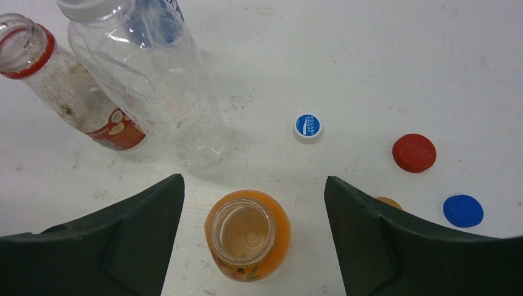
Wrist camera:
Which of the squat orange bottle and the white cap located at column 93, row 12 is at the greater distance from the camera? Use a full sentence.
Given the squat orange bottle and the white cap located at column 93, row 12, the farther one from the lens is the squat orange bottle.
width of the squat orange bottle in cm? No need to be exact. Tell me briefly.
The squat orange bottle is roughly 5 cm across.
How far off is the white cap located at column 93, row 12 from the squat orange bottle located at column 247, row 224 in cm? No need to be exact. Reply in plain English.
Straight-line distance, the squat orange bottle located at column 247, row 224 to the white cap located at column 93, row 12: 13 cm.
